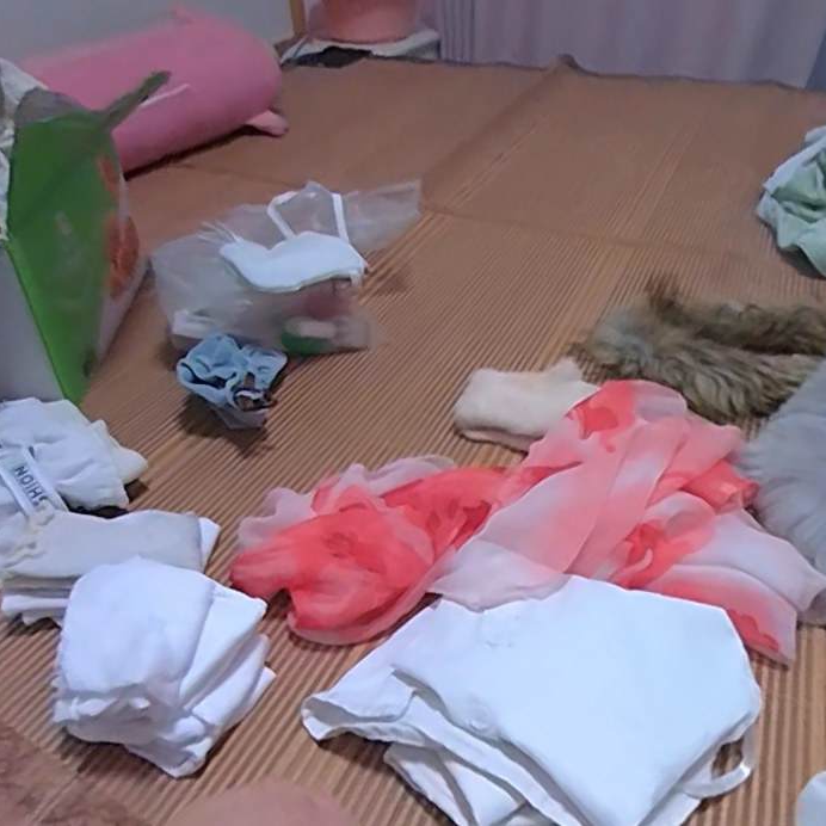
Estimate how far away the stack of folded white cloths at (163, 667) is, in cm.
38.8
